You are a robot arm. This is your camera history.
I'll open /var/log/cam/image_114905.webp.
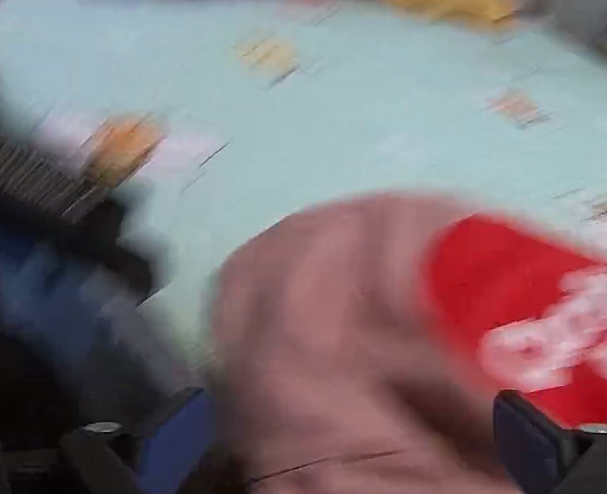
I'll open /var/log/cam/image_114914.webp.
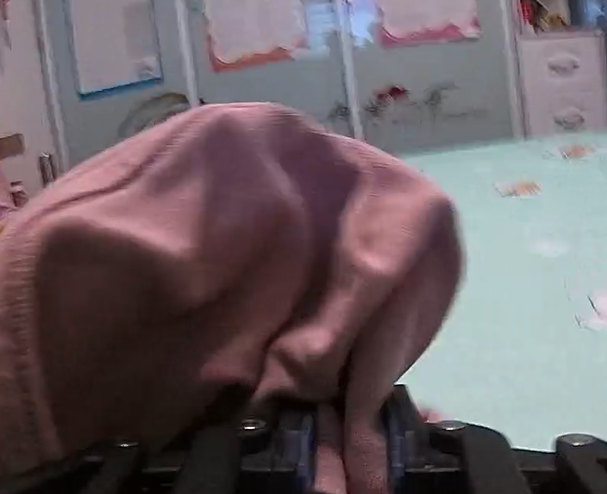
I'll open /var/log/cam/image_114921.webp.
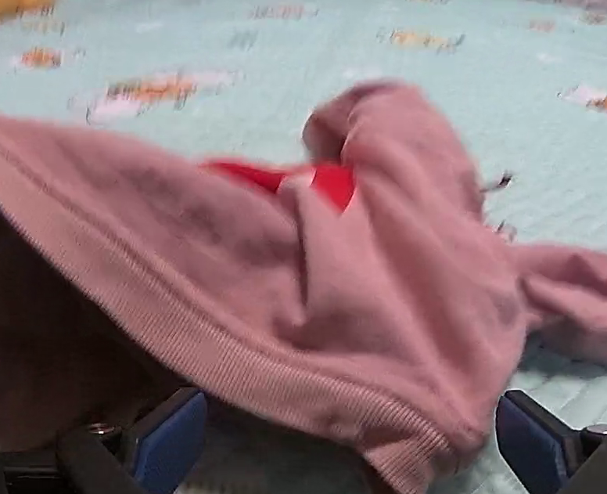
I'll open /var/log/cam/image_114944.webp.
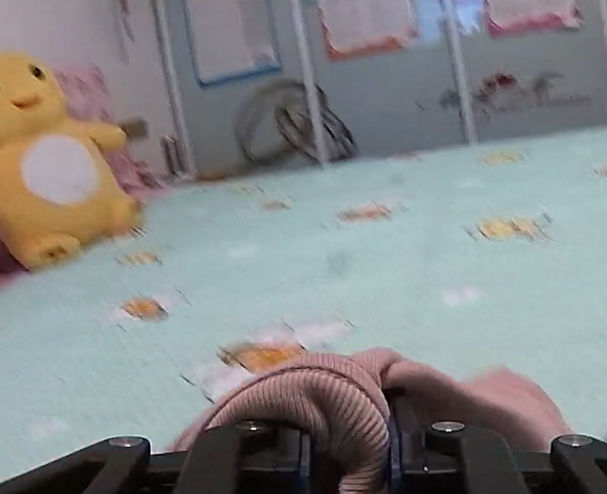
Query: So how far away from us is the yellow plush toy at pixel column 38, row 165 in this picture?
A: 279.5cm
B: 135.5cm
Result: B: 135.5cm
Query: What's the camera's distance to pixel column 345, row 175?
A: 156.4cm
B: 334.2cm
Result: A: 156.4cm
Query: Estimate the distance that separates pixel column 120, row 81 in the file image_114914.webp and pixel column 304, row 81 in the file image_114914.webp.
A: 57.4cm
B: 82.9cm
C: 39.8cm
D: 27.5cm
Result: B: 82.9cm
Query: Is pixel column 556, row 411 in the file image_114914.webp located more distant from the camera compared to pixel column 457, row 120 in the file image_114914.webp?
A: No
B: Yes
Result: A: No
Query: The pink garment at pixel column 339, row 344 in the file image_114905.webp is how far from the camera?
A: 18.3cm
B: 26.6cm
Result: B: 26.6cm
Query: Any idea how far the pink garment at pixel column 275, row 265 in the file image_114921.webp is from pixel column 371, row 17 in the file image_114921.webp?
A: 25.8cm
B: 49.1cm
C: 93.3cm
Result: C: 93.3cm
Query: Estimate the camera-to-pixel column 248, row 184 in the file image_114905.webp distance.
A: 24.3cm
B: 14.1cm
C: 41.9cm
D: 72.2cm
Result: C: 41.9cm
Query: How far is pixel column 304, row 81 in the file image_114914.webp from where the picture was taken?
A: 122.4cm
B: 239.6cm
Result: B: 239.6cm
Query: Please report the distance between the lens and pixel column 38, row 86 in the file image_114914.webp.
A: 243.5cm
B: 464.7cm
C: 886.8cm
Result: A: 243.5cm
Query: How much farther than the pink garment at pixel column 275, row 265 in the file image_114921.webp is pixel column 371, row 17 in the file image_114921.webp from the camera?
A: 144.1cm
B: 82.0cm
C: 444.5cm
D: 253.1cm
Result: B: 82.0cm
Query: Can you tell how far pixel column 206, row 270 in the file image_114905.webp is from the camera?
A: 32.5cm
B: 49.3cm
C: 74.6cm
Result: A: 32.5cm
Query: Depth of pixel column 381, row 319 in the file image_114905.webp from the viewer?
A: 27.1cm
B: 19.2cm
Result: A: 27.1cm
